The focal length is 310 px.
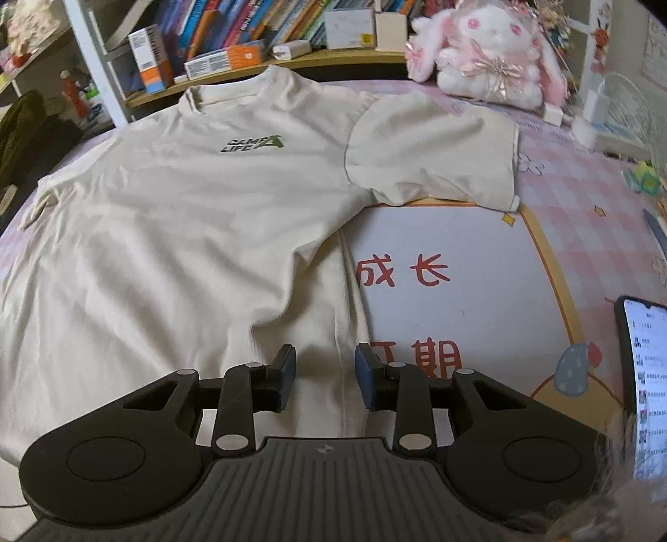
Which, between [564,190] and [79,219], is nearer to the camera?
[564,190]

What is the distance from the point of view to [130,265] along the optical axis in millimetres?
229

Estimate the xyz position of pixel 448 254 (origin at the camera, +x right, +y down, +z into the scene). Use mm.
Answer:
(84, -16, 199)

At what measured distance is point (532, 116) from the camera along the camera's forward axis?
319 mm

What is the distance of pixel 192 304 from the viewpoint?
0.644ft

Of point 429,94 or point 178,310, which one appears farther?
point 429,94

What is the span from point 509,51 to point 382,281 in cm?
36.8

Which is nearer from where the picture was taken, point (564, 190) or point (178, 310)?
point (178, 310)

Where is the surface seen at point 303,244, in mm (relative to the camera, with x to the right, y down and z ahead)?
(-13, -22, 203)

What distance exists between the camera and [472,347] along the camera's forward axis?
160mm

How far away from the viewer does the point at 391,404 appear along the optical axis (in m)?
0.09

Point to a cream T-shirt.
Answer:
[175, 217]

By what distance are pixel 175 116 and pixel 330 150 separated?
0.32 metres

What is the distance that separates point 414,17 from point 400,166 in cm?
34.6

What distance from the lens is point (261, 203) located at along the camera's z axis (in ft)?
0.79

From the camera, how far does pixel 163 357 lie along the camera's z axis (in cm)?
17.5

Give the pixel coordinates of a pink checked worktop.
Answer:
[584, 200]

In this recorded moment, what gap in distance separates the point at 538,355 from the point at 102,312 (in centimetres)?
31.0

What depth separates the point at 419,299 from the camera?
182 millimetres
